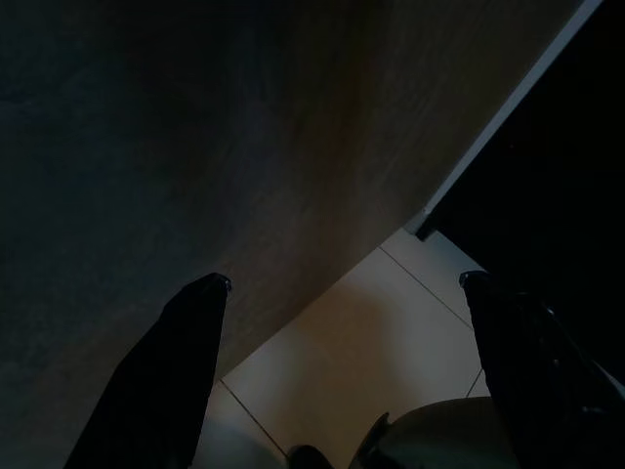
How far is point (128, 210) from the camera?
207mm

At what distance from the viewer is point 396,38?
295 millimetres

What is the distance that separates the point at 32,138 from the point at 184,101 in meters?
0.063

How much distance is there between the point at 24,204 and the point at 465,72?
19.40 inches

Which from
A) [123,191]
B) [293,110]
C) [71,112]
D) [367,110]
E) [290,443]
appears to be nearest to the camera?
[71,112]

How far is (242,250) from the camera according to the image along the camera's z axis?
0.362 m

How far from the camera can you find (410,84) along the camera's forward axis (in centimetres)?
38.3

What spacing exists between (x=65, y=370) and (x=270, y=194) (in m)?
0.194

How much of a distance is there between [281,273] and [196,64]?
1.203ft

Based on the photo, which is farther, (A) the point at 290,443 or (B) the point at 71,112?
(A) the point at 290,443

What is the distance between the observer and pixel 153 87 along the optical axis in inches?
6.47

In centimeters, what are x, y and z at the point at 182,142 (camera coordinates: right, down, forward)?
(-6.6, -4.5, 20.0)

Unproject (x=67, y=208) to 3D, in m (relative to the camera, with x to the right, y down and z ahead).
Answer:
(-0.109, -0.010, 0.176)

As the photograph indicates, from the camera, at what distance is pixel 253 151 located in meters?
0.256

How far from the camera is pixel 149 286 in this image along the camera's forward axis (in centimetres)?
27.8

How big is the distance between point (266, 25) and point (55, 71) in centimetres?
9.6

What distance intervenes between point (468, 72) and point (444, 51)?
136 mm

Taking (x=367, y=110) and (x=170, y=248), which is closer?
(x=170, y=248)

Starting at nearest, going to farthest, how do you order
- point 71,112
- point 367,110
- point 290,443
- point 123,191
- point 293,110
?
1. point 71,112
2. point 123,191
3. point 293,110
4. point 367,110
5. point 290,443

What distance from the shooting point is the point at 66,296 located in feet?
0.719

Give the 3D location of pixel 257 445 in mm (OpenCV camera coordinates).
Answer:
(-100, 383, 702)

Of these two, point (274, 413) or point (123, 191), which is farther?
point (274, 413)

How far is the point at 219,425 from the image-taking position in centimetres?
69.9
